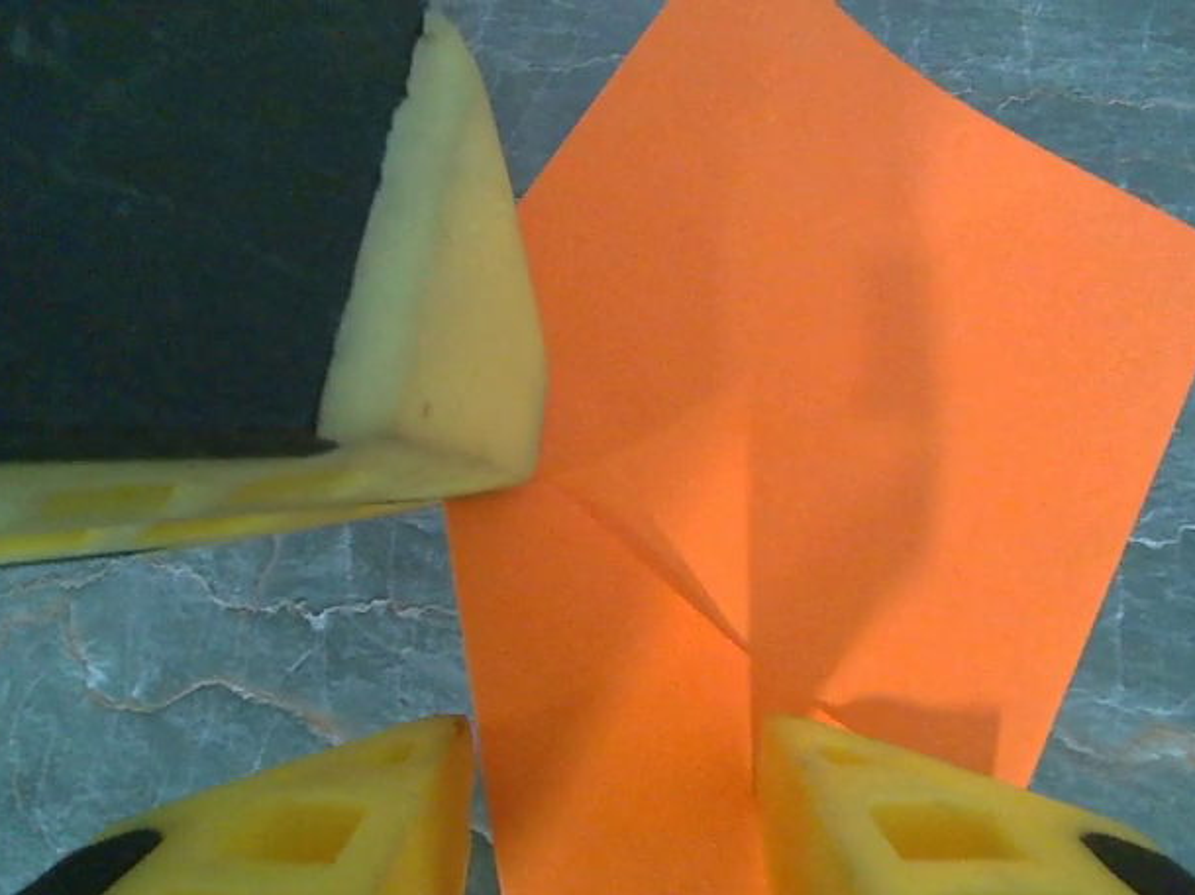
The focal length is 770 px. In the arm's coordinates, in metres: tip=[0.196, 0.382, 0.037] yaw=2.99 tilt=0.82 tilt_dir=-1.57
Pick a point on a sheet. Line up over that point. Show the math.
Sheet: at (842, 354)
Going straight down, the gripper lands at: (635, 752)
Gap right in the picture ~ 0.035 m
Gap up in the picture ~ 0.060 m
Picture right, in the arm's axes = (cos(yaw), sin(yaw)) = (cos(2.99), sin(2.99)) = (-0.989, 0.151)
Picture up, in the arm's axes = (-sin(yaw), cos(yaw)) = (-0.151, -0.989)
Move = gap right * picture right + gap up * picture up = 0.035 * (-0.989, 0.151) + 0.060 * (-0.151, -0.989) = (-0.044, -0.054) m
Target = tip + move = (0.196, 0.382) + (-0.044, -0.054) = (0.152, 0.328) m
Distance to move = sqrt((-0.044)**2 + (-0.054)**2) = 0.070 m
Lined up already (within 0.02 m)? 0.070 >= 0.02, so no
